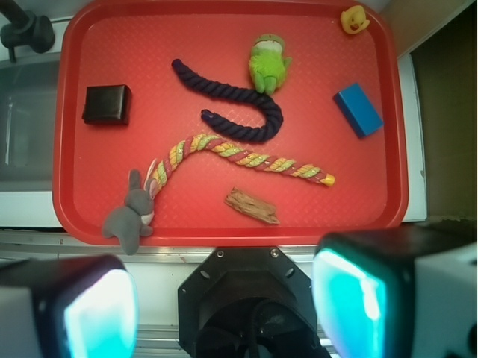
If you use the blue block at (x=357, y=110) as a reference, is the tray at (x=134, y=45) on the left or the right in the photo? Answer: Left.
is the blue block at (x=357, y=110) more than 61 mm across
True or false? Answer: False.
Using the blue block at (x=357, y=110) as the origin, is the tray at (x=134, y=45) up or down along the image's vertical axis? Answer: Up.
